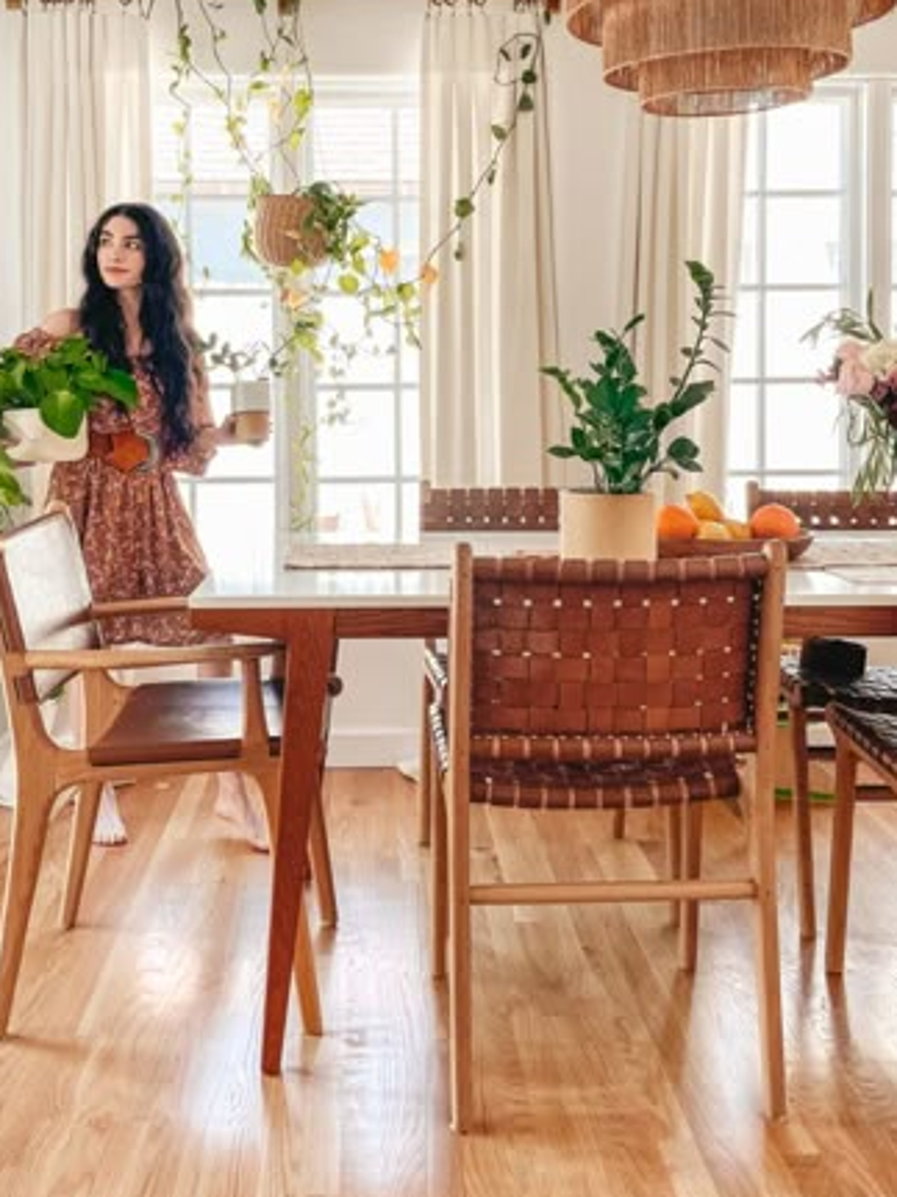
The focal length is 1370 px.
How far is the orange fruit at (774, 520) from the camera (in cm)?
261.4
